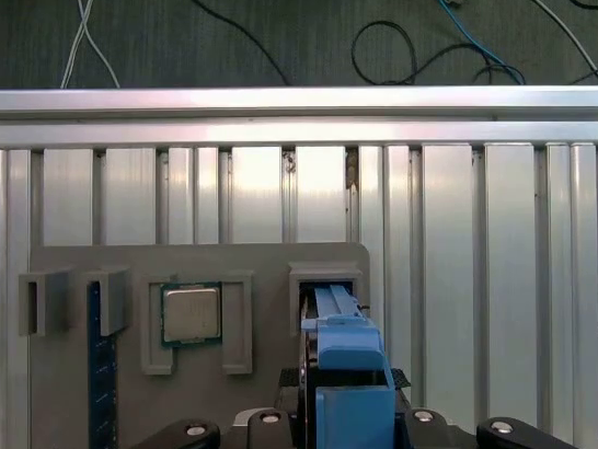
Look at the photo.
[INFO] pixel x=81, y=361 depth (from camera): 26.7cm
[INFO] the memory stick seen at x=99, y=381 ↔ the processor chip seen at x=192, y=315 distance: 6.4cm
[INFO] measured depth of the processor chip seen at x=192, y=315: 25.7cm
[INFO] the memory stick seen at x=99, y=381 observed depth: 25.1cm
